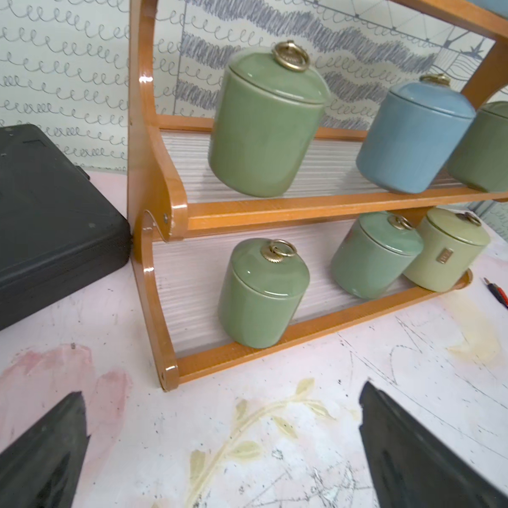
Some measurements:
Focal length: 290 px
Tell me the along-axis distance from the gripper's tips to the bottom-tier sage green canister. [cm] 13.2 centimetres
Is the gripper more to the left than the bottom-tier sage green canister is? yes
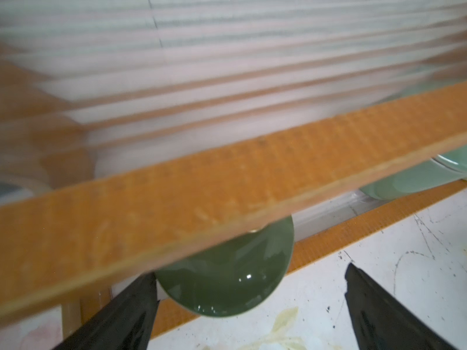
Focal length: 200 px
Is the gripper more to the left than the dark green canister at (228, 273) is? no
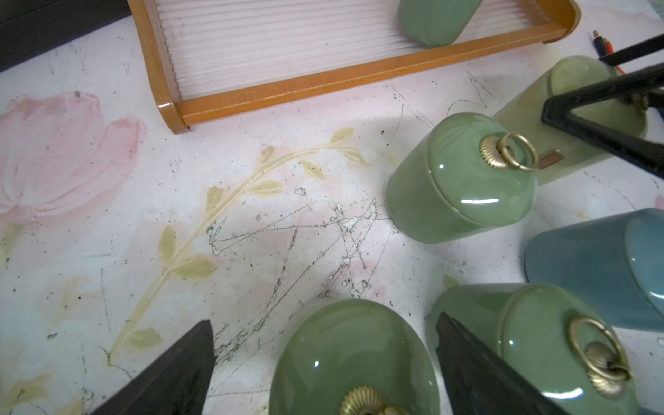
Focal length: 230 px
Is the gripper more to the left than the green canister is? yes
